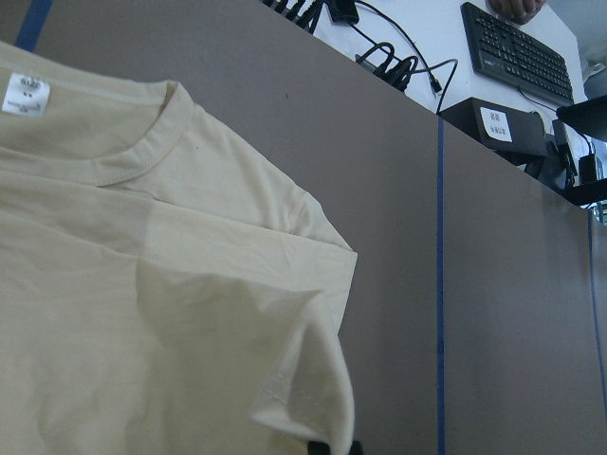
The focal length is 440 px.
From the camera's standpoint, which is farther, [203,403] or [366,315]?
[366,315]

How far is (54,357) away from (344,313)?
8.52 inches

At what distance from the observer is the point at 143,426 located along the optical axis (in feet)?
0.82

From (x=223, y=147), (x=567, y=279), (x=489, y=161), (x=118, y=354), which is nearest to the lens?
(x=118, y=354)

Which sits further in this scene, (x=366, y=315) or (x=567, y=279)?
(x=567, y=279)

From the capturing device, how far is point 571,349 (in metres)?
0.62

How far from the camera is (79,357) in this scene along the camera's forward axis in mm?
240

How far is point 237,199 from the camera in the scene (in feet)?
1.08

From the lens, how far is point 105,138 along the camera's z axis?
0.28 meters

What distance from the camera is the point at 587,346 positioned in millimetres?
650

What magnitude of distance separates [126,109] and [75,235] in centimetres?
9.1

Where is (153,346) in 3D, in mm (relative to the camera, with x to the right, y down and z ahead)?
(-91, 70, 265)

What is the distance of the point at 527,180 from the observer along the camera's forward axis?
2.097 feet

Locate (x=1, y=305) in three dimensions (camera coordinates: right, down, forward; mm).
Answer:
(-155, 39, 224)

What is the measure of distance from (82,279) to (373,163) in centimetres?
28.2

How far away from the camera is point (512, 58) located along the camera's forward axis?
0.91 metres

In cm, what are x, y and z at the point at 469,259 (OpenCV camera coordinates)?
(18.8, 3.3, 50.3)

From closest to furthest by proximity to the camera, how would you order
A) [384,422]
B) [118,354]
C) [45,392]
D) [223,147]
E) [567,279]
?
[45,392] → [118,354] → [223,147] → [384,422] → [567,279]

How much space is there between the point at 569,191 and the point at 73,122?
91.3cm

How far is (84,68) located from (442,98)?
1.845 ft

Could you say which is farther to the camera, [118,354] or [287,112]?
[287,112]

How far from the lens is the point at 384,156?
447 mm

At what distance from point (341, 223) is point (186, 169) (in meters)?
0.15
